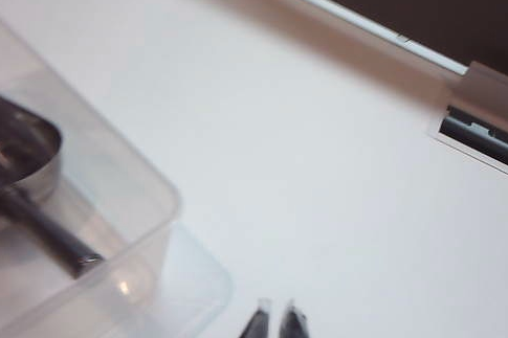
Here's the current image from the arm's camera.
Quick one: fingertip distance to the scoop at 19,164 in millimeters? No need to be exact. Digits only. 339
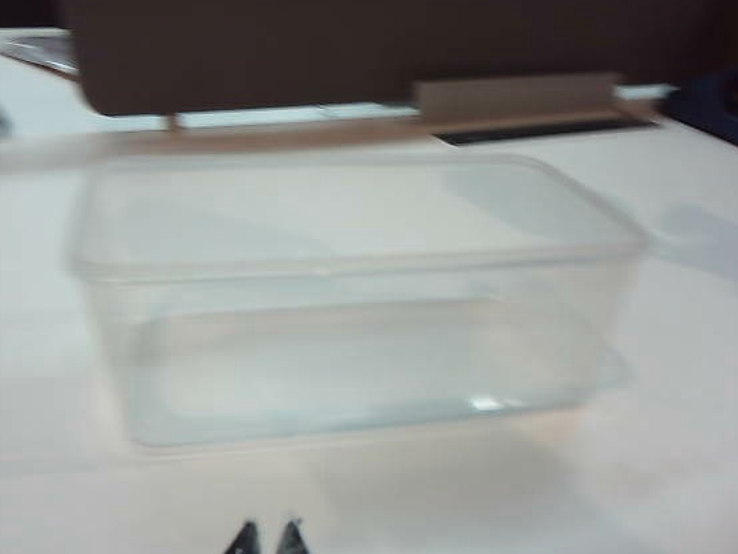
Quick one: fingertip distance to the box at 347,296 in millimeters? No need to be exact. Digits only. 344
